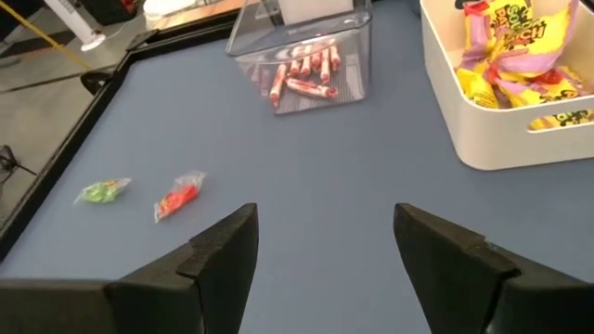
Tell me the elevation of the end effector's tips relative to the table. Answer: To bring its tips level with the table, the hand must descend 0.153 m.
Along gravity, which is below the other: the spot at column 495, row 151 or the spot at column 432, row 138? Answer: Of the spot at column 495, row 151 and the spot at column 432, row 138, the spot at column 432, row 138 is lower.
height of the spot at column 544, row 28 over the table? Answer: Measured up from the table, the spot at column 544, row 28 is at 0.058 m.
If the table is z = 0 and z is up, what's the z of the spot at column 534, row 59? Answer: The spot at column 534, row 59 is 0.050 m above the table.
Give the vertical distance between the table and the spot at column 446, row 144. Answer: The spot at column 446, row 144 is 0.000 m above the table.
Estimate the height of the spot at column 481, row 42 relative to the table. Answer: Measured up from the table, the spot at column 481, row 42 is at 0.034 m.
